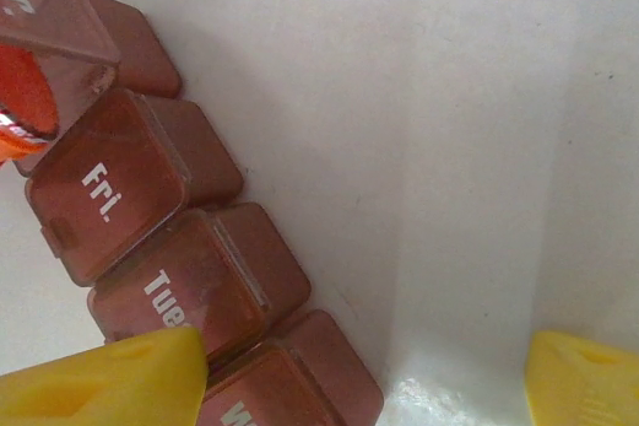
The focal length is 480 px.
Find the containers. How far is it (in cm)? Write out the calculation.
Position in the image: (128, 181)
Edge pixels: (41, 222), (208, 122)
Span in pixels = √((208 − 41)² + (222 − 122)²) = 195 px
Real span ≈ 4.1 cm
Depth = focal length × real span / span in pixels = 480 × 4.1 / 195 = 10.1 cm
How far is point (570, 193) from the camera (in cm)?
8.9
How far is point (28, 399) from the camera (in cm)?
6.7
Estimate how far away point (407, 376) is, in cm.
10.3
